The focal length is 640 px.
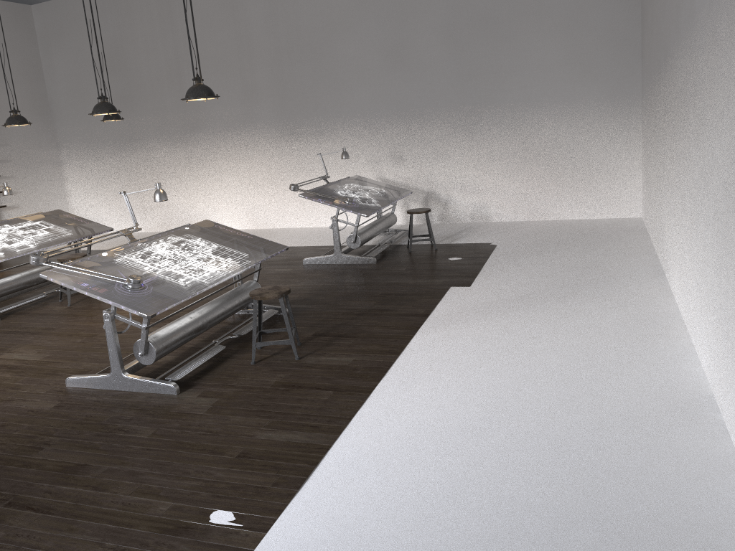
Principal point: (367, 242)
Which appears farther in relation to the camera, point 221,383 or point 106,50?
point 106,50

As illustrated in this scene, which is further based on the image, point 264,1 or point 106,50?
point 106,50

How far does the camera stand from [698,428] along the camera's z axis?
3.35 metres

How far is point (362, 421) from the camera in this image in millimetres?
3769

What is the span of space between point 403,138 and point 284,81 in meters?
2.22

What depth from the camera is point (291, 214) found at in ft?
35.9

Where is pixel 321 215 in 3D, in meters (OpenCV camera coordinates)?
(-0.77, -0.45, 10.75)

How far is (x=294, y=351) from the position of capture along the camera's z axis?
15.9ft

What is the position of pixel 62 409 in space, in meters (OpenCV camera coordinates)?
(-2.08, 1.14, 4.32)

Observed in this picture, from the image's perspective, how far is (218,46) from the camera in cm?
1072

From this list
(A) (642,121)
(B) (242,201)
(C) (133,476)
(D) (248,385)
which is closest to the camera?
(C) (133,476)

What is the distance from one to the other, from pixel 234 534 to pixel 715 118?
10.7ft

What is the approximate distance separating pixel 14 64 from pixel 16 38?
1.57 ft

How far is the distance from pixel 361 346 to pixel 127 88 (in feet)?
28.1

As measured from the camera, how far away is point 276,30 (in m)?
10.3

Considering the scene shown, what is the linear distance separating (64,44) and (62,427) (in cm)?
978

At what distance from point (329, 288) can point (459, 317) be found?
1.78 metres

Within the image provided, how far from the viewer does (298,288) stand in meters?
6.93

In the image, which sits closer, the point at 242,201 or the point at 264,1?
the point at 264,1

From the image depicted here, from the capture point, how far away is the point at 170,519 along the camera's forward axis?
2.98m

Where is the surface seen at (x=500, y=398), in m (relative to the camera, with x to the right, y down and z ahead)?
(0.82, 0.96, 3.90)

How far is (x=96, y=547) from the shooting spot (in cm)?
282

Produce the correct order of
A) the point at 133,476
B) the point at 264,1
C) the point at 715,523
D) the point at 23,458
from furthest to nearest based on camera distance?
the point at 264,1 → the point at 23,458 → the point at 133,476 → the point at 715,523
